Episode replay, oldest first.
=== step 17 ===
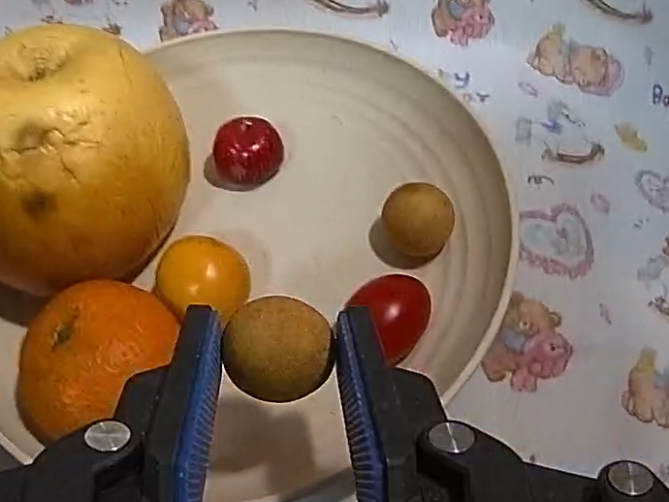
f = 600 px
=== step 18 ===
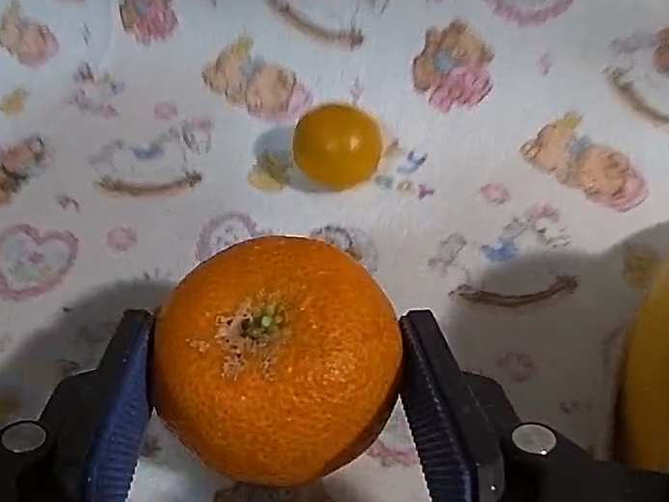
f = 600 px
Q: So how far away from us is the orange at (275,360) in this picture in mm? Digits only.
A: 95
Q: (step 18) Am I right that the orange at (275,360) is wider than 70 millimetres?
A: No
